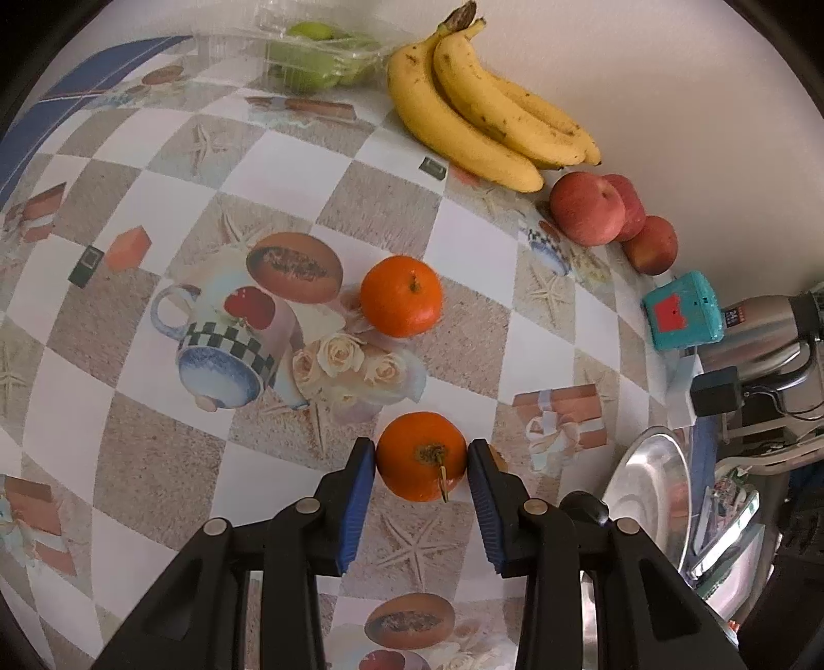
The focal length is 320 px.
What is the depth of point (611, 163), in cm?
28.0
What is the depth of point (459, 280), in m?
0.189
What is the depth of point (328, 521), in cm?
7.2
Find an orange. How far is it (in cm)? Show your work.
Position in the image: (401, 296)
Opposite edges: (360, 296), (442, 296)
Apparent span = 442 − 360 = 82 px
Actual span ≈ 3.8 cm
Distance = focal length × actual span ÷ apparent span = 320 × 3.8 ÷ 82 = 14.8 cm
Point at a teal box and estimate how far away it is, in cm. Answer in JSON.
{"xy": [682, 310], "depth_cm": 25.6}
